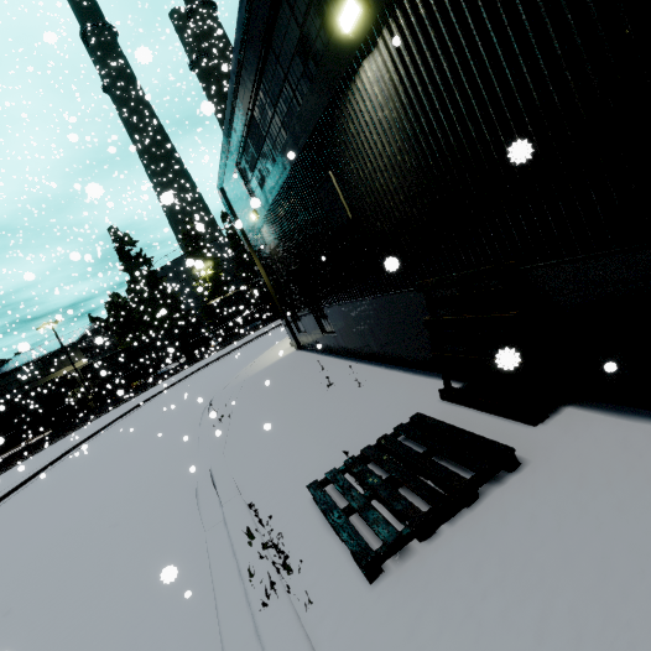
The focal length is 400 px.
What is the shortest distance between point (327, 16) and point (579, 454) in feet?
21.7

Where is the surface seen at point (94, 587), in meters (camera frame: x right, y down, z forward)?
(-3.73, 4.22, 6.60)

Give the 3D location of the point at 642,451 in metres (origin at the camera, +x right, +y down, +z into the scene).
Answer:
(2.87, 1.13, 3.58)

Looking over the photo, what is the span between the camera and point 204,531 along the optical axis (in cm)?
654

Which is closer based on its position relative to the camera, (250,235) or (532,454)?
(532,454)

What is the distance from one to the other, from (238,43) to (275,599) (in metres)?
9.75

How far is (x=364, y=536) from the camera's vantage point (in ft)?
14.0

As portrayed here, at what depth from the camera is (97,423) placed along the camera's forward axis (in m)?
27.4

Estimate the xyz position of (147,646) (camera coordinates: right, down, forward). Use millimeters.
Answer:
(-2023, 3652, 4664)

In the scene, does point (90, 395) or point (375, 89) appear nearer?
point (375, 89)

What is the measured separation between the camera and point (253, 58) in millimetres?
8268

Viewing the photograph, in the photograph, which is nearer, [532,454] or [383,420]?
[532,454]

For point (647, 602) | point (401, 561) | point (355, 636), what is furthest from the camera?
point (401, 561)

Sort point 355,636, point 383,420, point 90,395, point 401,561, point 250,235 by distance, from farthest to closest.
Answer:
point 90,395, point 250,235, point 383,420, point 401,561, point 355,636

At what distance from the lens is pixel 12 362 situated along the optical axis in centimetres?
4869

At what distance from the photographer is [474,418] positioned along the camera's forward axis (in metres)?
5.44

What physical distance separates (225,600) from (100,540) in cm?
524

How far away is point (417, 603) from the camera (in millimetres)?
3236

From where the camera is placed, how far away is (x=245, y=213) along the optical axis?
15284mm

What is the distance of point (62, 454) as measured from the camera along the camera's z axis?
21272 millimetres

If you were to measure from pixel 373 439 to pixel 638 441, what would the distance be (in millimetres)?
3443

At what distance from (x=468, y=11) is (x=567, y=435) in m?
4.39

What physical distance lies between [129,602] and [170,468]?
5.29 m
